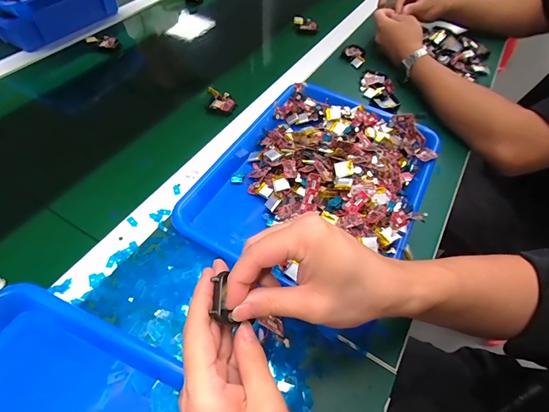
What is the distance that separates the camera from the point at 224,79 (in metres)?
1.362

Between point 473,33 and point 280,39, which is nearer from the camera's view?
point 473,33

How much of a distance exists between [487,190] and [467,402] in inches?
15.89

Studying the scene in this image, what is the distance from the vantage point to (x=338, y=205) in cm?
36.0

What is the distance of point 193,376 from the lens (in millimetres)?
187

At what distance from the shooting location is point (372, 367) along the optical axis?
307mm

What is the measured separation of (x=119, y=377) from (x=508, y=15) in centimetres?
98.0

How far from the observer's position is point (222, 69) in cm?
132.6

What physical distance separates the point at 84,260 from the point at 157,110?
3.563 feet

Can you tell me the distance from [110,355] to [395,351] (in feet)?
0.887

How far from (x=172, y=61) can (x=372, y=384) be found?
1.339m

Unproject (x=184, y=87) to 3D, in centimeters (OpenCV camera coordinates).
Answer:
(-38.4, -50.4, 134.8)

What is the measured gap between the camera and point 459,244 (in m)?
0.691

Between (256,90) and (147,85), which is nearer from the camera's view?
(147,85)

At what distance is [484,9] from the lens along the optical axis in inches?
27.14

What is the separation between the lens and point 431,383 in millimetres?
417

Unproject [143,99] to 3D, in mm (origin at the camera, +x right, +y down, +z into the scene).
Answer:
(-518, -421, 1251)

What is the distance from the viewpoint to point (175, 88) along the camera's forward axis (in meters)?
1.330

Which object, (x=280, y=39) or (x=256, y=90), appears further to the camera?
(x=256, y=90)

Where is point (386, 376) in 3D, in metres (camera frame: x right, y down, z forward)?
(0.107, 0.163, 0.303)

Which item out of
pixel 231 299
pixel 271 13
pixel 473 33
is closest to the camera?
pixel 231 299

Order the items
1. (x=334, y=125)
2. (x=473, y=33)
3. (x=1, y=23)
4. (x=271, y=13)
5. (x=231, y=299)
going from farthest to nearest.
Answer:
(x=271, y=13) → (x=473, y=33) → (x=1, y=23) → (x=334, y=125) → (x=231, y=299)

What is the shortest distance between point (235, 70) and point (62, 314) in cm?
124.6
